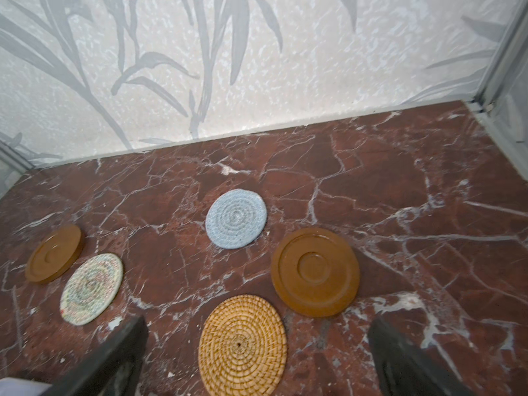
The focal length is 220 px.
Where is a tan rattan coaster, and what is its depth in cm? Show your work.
Position in the image: (244, 339)
Opposite edges: (199, 345), (286, 345)
Size in the image = 286 - 199 = 87 px
Physical size ≈ 10.6 cm
Depth = focal length × physical size / size in the image = 220 × 10.6 / 87 = 26.8 cm
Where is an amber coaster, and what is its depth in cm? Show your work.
Position in the image: (314, 260)
Opposite edges: (271, 274), (358, 270)
Size in the image = √((358 - 271)² + (274 - 270)²) = 87 px
Physical size ≈ 10.7 cm
Depth = focal length × physical size / size in the image = 220 × 10.7 / 87 = 27.1 cm
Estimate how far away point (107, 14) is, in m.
0.399
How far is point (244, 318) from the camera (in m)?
0.277
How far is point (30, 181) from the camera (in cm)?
63.5
